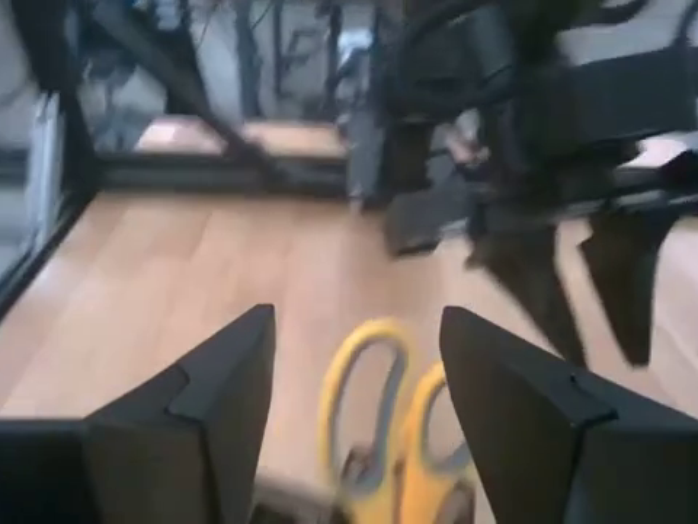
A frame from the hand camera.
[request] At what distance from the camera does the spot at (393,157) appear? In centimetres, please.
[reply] Approx. 48.8 centimetres.
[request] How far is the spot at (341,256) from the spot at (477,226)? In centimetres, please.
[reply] Approx. 21.8 centimetres.
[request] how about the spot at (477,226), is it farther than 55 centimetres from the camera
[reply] Nope.
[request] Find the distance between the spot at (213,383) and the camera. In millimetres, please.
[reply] Approx. 68 millimetres.
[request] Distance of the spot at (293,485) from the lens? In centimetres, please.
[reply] Approx. 27.9 centimetres.
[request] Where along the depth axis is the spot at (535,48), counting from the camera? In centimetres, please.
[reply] Approx. 25.1 centimetres.
